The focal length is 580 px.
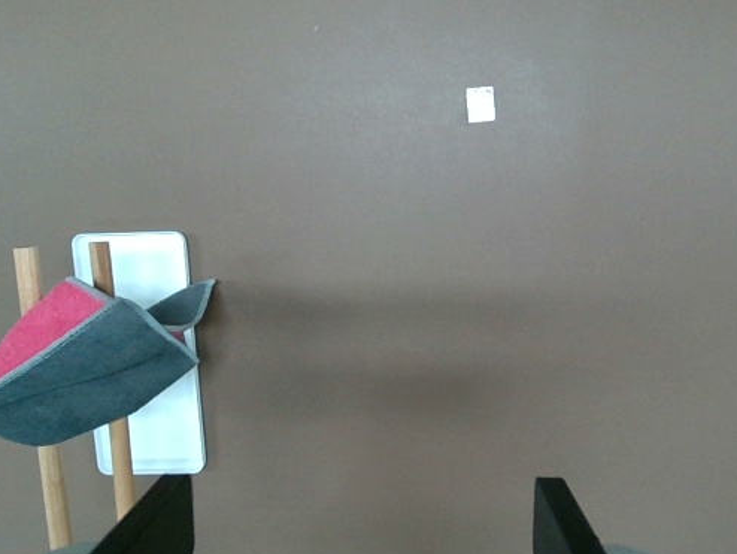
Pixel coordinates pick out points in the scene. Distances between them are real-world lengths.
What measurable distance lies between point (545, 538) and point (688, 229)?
47.6cm

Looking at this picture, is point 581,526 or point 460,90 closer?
point 581,526

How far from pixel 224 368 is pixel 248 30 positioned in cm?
31.7

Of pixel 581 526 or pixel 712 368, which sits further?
pixel 712 368

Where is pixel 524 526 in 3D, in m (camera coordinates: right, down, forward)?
(0.159, 0.254, 0.581)

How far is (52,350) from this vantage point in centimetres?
41.5

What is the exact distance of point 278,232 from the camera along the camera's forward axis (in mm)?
551

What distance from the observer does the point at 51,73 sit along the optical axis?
1.780ft

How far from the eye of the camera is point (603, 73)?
1.659ft

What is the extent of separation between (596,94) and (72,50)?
1.570 ft

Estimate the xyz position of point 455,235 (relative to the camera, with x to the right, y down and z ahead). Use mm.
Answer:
(82, -39, 539)

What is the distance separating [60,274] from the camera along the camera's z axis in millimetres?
573

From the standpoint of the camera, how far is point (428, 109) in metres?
0.52

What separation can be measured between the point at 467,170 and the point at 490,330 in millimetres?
153

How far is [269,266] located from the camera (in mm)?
557

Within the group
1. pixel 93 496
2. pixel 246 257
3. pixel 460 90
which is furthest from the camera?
pixel 93 496

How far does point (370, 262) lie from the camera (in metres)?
0.55

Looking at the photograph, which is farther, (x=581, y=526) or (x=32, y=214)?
(x=32, y=214)

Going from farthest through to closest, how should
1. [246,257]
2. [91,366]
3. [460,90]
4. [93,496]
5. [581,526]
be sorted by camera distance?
1. [93,496]
2. [246,257]
3. [460,90]
4. [91,366]
5. [581,526]

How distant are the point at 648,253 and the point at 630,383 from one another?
0.13 meters

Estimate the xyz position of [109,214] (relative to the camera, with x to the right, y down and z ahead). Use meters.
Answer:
(-0.245, -0.060, 0.560)

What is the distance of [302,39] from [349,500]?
0.45 metres

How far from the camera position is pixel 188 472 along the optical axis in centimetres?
58.9
